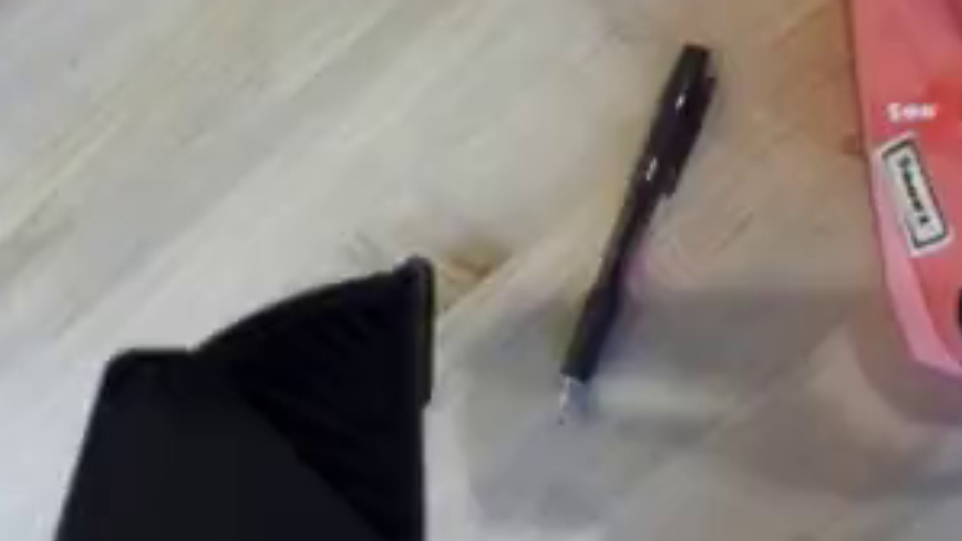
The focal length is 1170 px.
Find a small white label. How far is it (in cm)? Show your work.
Pixel: (918, 214)
Edges: (892, 144), (933, 249)
Span in pixels = √((933 - 892)² + (249 - 144)²) = 113 px
True span ≈ 3.3 cm
Distance = focal length × true span / span in pixels = 1170 × 3.3 / 113 = 34.2 cm
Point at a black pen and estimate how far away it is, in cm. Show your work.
Pixel: (690, 88)
Edges: (572, 406), (703, 50)
Span in pixels = √((703 - 572)² + (406 - 50)²) = 379 px
True span ≈ 13.6 cm
Distance = focal length × true span / span in pixels = 1170 × 13.6 / 379 = 42.0 cm
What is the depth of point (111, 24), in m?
0.481
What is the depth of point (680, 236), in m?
0.421
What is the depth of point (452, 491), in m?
0.421
